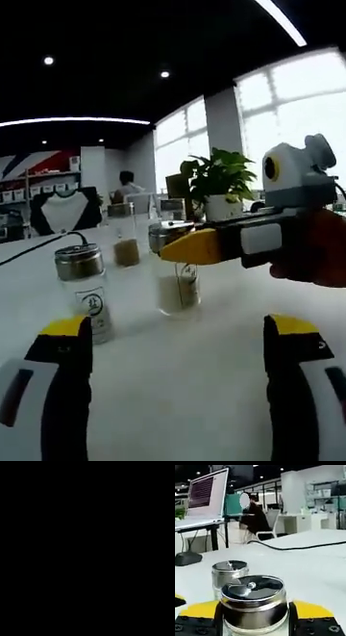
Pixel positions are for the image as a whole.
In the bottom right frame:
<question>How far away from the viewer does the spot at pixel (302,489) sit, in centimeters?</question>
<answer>530.7</answer>
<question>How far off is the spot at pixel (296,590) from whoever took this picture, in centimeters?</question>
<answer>30.8</answer>
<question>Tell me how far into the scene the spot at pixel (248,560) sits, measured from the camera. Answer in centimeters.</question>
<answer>51.5</answer>
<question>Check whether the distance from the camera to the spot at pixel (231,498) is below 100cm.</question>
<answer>no</answer>
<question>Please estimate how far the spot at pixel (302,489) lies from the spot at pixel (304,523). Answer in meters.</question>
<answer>2.418</answer>
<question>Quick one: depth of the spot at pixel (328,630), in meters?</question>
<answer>0.073</answer>
